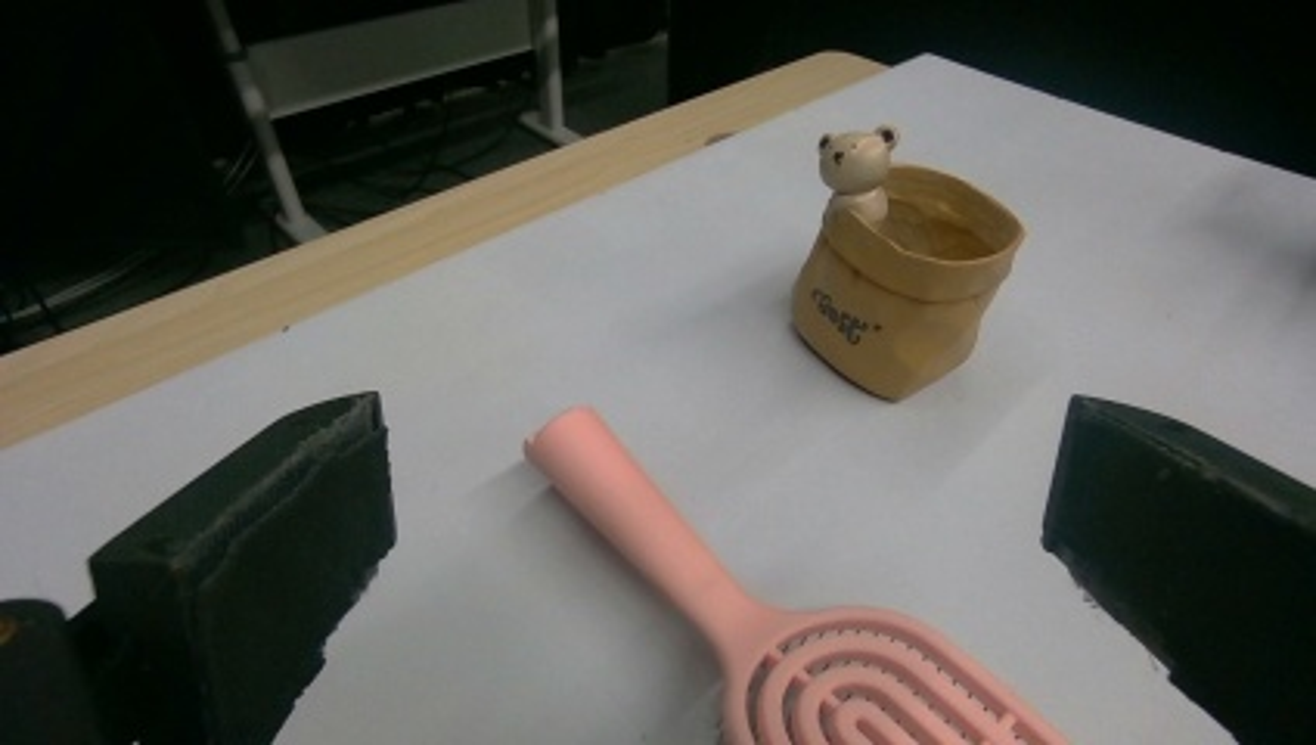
- the hairbrush at (842, 675) range from camera: 0.187 m
- width (the pink handle at (578, 454)): 0.021 m
- the pink handle at (578, 454) z distance from camera: 0.235 m
